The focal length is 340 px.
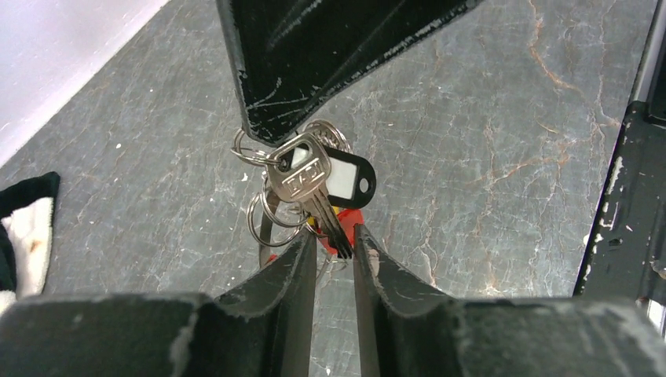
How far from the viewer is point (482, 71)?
1.364 ft

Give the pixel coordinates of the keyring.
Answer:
[245, 156]

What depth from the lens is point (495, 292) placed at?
30.4cm

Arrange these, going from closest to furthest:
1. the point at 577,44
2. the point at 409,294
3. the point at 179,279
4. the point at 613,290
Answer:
the point at 409,294, the point at 613,290, the point at 179,279, the point at 577,44

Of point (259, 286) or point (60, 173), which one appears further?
point (60, 173)

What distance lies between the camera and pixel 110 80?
52.5cm

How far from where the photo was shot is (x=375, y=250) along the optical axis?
0.11 m

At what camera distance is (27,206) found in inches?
16.57

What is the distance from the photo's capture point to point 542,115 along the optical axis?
0.38 meters

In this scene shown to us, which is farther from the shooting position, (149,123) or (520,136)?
(149,123)

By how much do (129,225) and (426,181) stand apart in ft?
1.14

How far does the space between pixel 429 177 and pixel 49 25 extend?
1.912 feet

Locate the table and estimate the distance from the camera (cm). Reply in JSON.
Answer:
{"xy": [487, 196], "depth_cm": 34.5}

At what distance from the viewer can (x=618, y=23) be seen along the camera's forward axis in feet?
1.37

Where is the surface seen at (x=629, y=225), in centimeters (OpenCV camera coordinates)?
(26.8, 3.3, 31.0)

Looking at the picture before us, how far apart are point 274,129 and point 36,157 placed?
548mm

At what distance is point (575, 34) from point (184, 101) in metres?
0.52

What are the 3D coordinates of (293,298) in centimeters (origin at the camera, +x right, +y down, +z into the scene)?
(-1.0, 2.4, 7.5)

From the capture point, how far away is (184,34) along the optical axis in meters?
0.55
